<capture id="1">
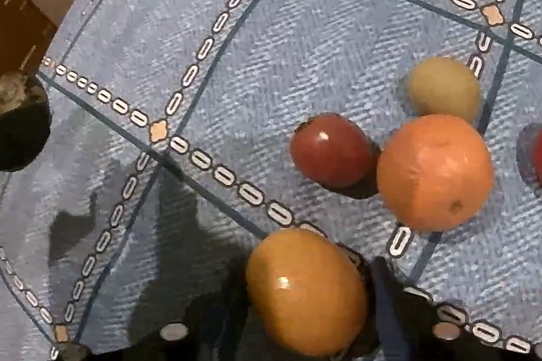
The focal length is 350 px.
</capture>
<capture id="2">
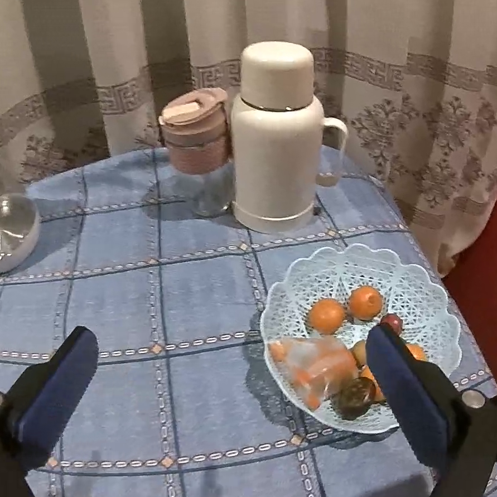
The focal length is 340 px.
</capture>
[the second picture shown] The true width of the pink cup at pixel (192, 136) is 82 mm.
